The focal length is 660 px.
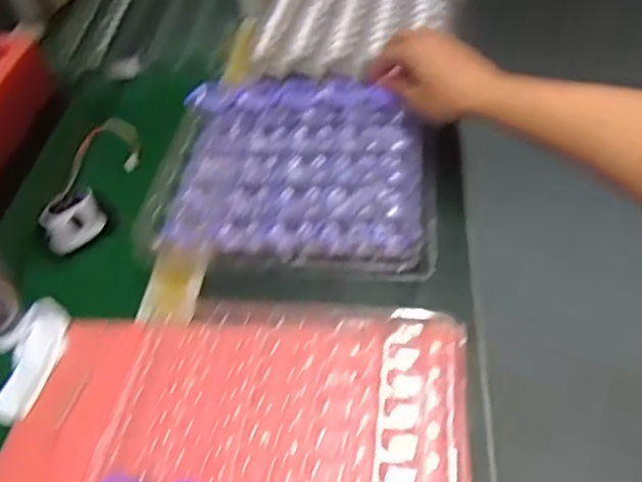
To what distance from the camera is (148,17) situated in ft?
3.479

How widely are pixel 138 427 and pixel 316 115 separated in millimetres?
364

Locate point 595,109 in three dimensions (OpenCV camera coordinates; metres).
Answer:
(0.207, -0.099, 0.496)

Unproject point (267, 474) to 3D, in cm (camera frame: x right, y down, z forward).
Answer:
(-3.6, 15.9, 44.9)

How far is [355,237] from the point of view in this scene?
0.571 meters

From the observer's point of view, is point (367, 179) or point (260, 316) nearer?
point (260, 316)

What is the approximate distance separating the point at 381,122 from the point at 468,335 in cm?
25.5

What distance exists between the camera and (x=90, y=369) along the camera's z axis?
0.544 meters

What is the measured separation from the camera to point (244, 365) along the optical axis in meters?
0.521

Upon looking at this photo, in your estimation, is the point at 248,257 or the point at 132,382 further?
the point at 248,257

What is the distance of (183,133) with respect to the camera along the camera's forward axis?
69.9cm

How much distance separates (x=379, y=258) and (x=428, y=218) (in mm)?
80

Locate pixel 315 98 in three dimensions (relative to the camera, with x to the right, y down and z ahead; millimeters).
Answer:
(-5, -150, 694)

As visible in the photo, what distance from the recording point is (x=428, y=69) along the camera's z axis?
606 mm

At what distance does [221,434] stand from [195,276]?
0.177 meters

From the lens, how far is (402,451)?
0.447 meters

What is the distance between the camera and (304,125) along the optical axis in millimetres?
686

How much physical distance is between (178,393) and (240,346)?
61 mm

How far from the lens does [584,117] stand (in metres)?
0.502

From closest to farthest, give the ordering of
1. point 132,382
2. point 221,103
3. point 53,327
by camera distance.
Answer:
point 132,382, point 53,327, point 221,103

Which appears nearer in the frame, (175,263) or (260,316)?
(260,316)

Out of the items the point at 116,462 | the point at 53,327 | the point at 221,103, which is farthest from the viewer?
the point at 221,103

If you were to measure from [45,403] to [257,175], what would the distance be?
287mm
